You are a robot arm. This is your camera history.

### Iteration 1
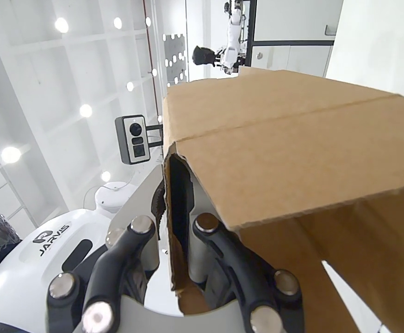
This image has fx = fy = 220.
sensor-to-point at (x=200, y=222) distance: 0.09 m
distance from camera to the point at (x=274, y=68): 0.84 m
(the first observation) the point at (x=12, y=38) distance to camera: 2.99 m
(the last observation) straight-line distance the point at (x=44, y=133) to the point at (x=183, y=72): 3.86 m

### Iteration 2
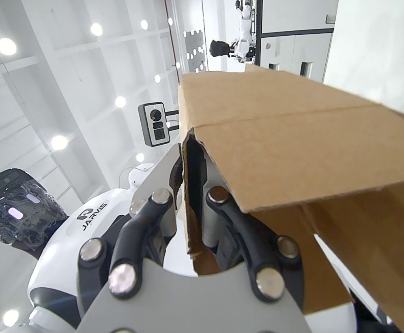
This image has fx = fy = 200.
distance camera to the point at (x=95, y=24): 3.66 m
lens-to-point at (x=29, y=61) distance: 2.75 m
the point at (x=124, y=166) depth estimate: 4.80 m
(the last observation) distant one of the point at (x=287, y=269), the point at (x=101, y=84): the point at (x=101, y=84)
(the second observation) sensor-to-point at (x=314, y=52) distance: 0.72 m

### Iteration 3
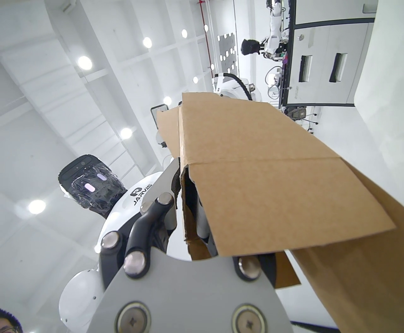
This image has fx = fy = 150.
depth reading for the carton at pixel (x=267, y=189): 0.08 m
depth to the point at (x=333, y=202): 0.07 m
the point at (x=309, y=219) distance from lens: 0.07 m
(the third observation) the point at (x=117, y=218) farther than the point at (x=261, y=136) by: 0.27 m

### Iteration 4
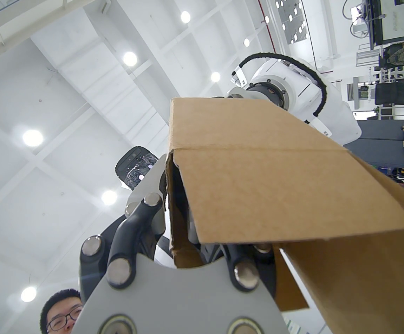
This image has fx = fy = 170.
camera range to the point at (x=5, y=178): 2.21 m

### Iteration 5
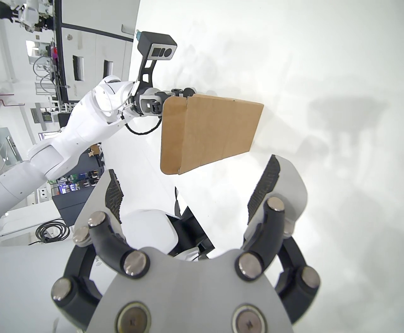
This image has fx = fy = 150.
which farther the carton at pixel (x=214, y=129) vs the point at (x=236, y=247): the point at (x=236, y=247)
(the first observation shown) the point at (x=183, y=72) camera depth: 6.03 m
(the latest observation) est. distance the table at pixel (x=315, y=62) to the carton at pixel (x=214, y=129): 0.15 m

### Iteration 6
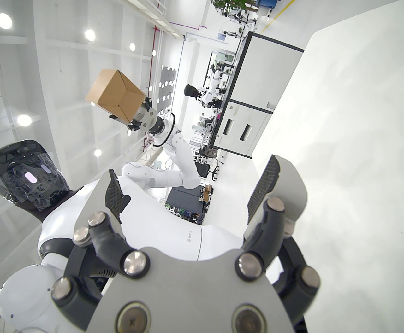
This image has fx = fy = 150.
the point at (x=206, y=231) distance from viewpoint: 0.51 m
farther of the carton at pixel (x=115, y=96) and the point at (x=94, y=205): the carton at pixel (x=115, y=96)
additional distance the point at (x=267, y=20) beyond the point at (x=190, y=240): 3.16 m
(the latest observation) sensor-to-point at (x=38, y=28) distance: 2.36 m
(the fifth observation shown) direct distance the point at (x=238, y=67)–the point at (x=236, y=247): 0.37 m
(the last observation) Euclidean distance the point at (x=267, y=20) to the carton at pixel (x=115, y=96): 5.23 m
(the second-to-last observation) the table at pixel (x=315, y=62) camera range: 0.17 m
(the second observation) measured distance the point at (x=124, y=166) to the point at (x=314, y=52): 4.75 m
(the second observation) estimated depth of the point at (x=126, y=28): 4.52 m
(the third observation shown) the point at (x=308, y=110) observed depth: 2.79 m
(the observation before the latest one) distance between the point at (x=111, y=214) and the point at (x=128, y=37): 0.96 m
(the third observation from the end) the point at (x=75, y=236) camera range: 2.95 m
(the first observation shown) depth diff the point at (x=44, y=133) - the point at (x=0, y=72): 0.68 m
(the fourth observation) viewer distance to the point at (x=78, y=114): 2.68 m
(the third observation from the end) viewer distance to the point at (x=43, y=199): 2.58 m
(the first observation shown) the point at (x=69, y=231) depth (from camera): 0.39 m
